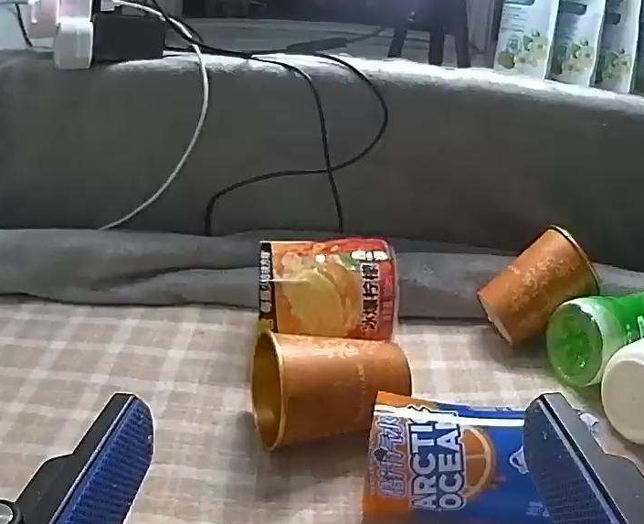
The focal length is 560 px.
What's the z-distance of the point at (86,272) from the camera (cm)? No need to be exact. Approx. 45 cm
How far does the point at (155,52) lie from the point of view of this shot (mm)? Approx. 458 mm
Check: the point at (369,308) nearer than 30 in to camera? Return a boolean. True
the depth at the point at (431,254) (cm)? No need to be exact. Approx. 48 cm
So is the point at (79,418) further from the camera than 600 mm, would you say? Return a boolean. False
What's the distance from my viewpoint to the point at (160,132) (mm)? Approx. 462 mm
